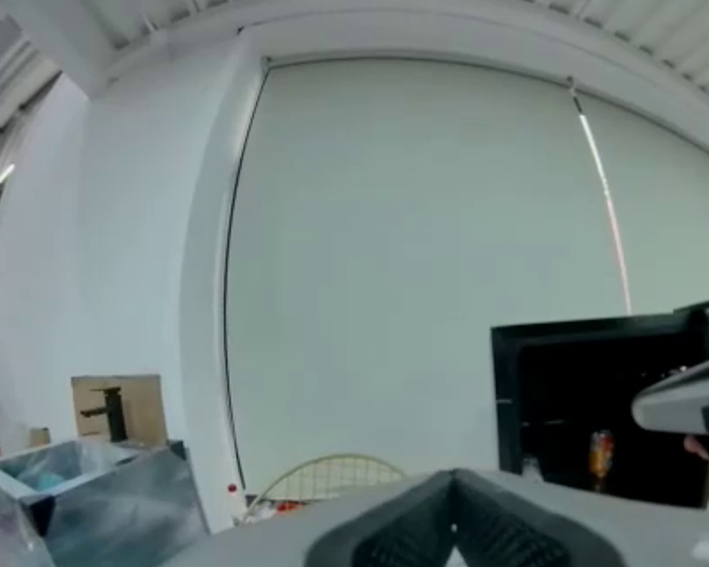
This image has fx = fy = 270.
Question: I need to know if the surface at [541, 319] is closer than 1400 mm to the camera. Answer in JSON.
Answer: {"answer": true}

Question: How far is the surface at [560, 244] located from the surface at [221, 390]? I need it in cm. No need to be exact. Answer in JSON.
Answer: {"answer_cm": 149}

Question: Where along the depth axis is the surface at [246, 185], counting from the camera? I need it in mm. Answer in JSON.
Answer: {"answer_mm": 1181}

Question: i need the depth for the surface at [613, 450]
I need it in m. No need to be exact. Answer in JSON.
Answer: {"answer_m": 0.34}

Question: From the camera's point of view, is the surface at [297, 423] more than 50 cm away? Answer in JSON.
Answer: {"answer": true}

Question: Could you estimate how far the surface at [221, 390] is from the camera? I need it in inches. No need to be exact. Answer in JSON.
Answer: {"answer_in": 38}

